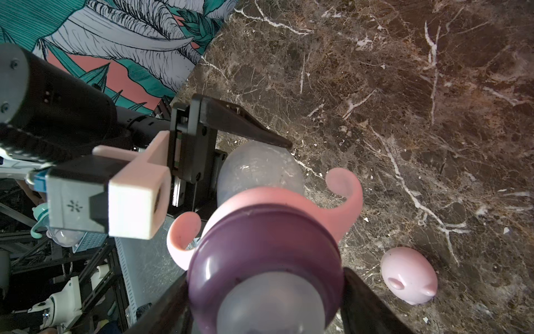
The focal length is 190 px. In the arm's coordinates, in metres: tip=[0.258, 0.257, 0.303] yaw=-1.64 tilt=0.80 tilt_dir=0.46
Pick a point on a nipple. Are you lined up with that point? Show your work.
Nipple: at (271, 306)
Spot straight below the gripper: (265, 278)
Gap right in the image ≈ 0.016 m
Gap up in the image ≈ 0.001 m
Image right, in the arm's axes = (cos(yaw), sin(yaw)) = (cos(-1.64), sin(-1.64)) = (-0.069, -0.998)
Image up, in the arm's axes = (-sin(yaw), cos(yaw)) = (0.998, -0.069)
Move = gap right · image right + gap up · image up = 0.016 · (-0.069, -0.998) + 0.001 · (0.998, -0.069) = (0.000, -0.016) m
Target = tip + move = (0.258, 0.257) + (0.000, -0.016) = (0.258, 0.241) m
Distance to move = √(0.000² + (-0.016)²) = 0.016 m
Lined up (within 0.02 m)? 0.016 < 0.02, so yes
